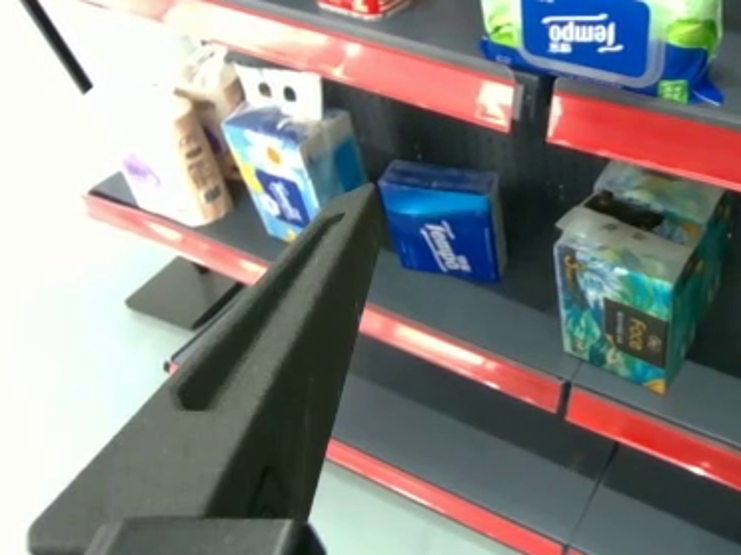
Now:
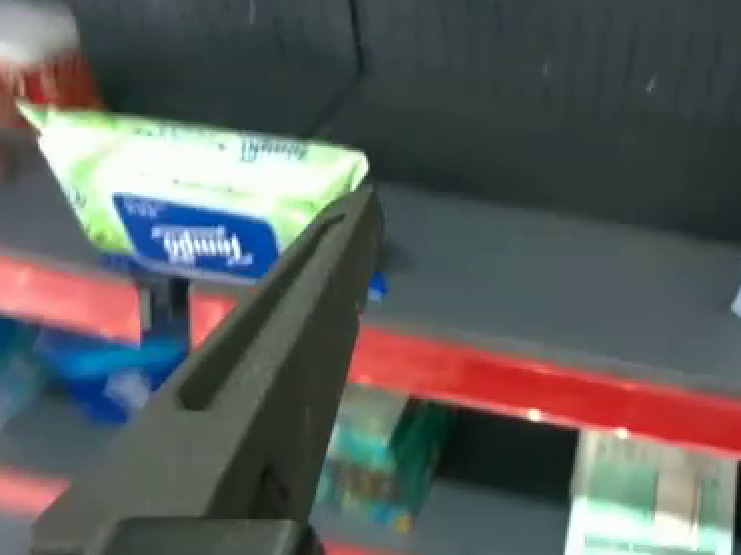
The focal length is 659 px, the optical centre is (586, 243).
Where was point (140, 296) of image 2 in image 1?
[516, 90]
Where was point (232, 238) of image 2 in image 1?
[610, 26]
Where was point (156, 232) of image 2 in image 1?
[546, 22]
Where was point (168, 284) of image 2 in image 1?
[538, 81]
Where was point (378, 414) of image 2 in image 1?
[663, 261]
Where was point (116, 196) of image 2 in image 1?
out of view
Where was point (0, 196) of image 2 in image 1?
[408, 16]
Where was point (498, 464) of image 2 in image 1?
out of view
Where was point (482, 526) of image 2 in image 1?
[730, 406]
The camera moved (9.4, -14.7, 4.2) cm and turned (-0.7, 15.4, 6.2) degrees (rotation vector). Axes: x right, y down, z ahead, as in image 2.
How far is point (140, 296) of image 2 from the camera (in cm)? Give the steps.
Match in image 1: (516, 90)
Lens distortion: small
Corrected for the turn = (516, 90) rotated by (0.7, -15.4, -6.2) degrees = (308, 89)
Parallax in y = 89 - 296 = -207 px
Pixels from centre = 89 - 243 = -154 px
Depth = (focal length * move down - pixels from centre * move ahead) / parallax = (659 * (-14.7) - (-154) * 4.2) / (-207) = (-9687.3 - (-646.8)) / (-207) = -9040.5 / (-207) = 43.7 cm
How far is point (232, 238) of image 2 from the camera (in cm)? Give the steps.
Match in image 1: (610, 26)
Lens distortion: small
Corrected for the turn = (610, 26) rotated by (0.7, -15.4, -6.2) degrees = (405, 18)
Parallax in y = 18 - 238 = -220 px
Pixels from centre = 18 - 243 = -225 px
Depth = (focal length * move down - pixels from centre * move ahead) / parallax = (659 * (-14.7) - (-225) * 4.2) / (-220) = (-9687.3 - (-945)) / (-220) = -8742.3 / (-220) = 39.7 cm
